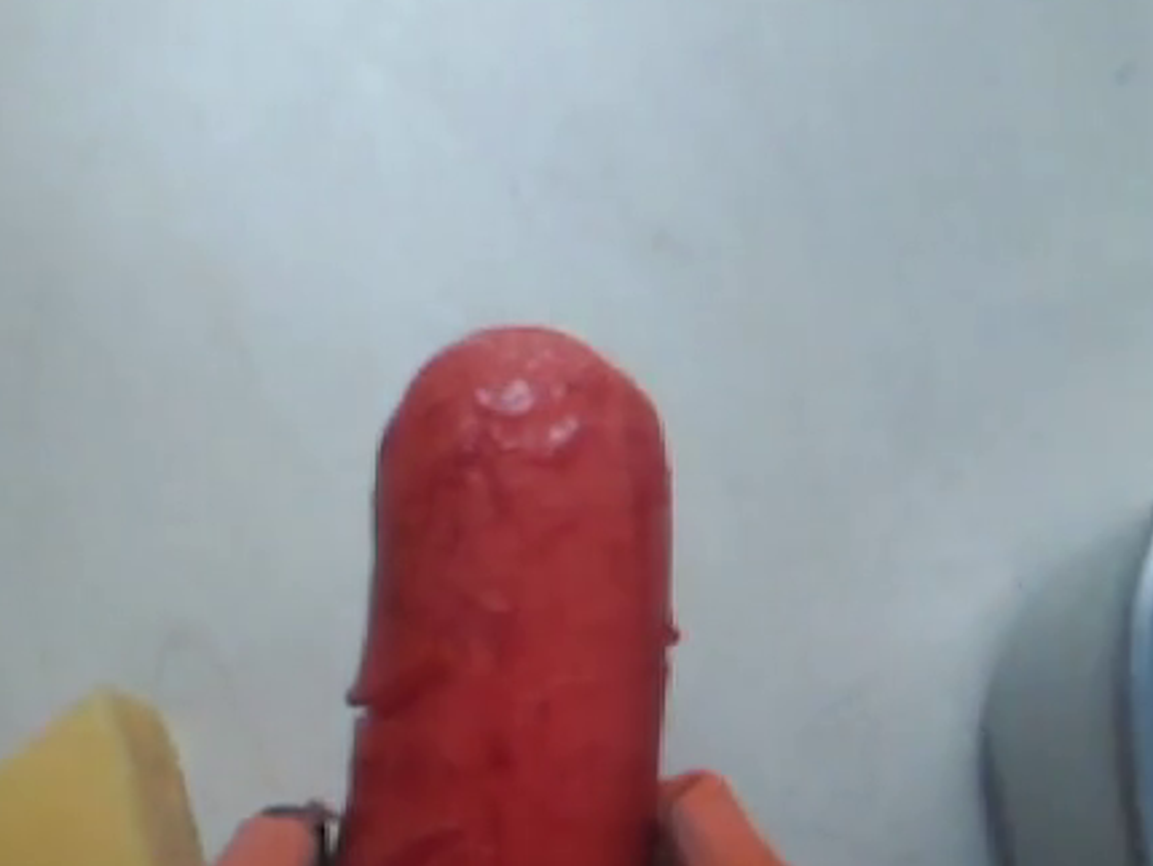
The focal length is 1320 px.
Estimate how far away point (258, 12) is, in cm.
19.5
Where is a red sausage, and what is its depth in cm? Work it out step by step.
Location: (521, 631)
Edges: (352, 781), (652, 805)
Span in the image = √((652 − 352)² + (805 − 781)²) = 301 px
Real span ≈ 2.4 cm
Distance from the camera = focal length × real span / span in the image = 1320 × 2.4 / 301 = 10.5 cm
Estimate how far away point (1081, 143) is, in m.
0.196
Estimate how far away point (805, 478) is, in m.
0.190
